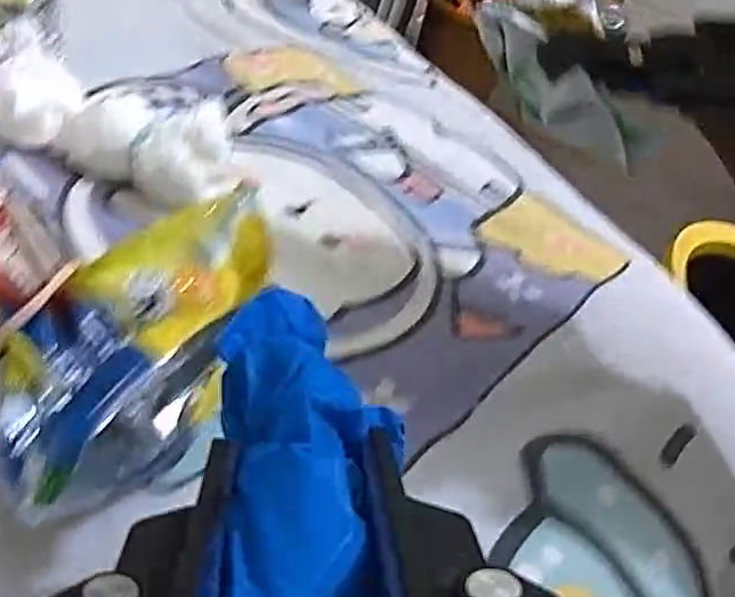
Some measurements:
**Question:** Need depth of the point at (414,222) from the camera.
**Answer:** 36.8 cm

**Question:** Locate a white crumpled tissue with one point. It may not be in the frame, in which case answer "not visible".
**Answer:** (103,119)

